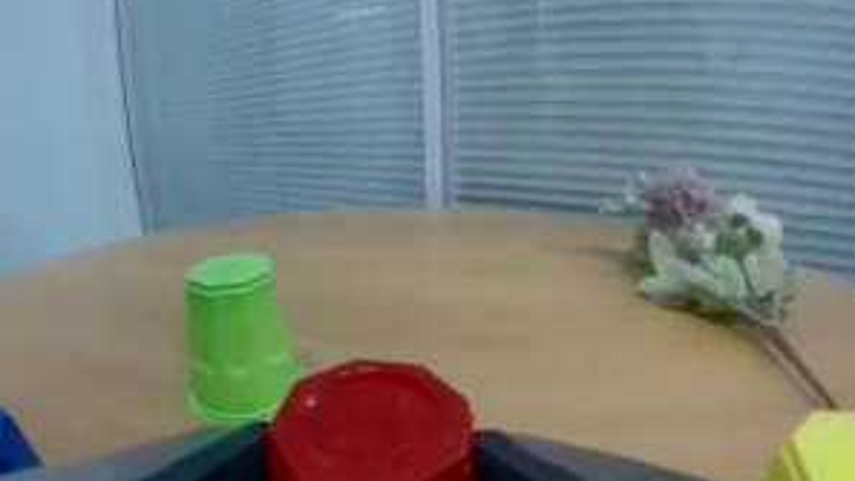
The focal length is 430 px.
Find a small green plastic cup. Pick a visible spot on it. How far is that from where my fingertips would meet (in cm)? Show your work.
Where the fingertips would meet: at (346, 417), depth ≈ 10.7 cm
Small green plastic cup: at (243, 364), depth ≈ 21.4 cm
Forward = object depth - fingertip depth = 21.4 - 10.7 = 10.7 cm
Right of the fingertips ≈ -6.1 cm
Down from the fingertips ≈ 2.6 cm
Straight-line distance = √(forward² + right² + down²) = √(10.7² + (-6.1)² + 2.6²) = 12.6 cm
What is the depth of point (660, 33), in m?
0.51
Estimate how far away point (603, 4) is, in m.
0.54
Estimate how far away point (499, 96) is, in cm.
66.0
